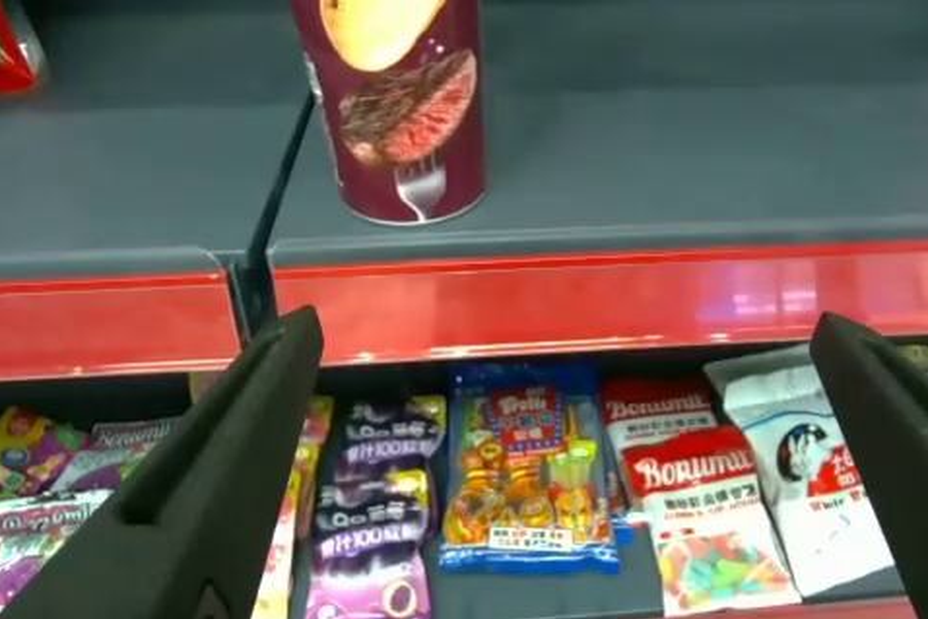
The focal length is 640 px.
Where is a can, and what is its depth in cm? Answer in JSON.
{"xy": [393, 49], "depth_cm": 21.4}
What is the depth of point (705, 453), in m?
0.617
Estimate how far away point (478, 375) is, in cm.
68.6
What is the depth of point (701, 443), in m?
0.627
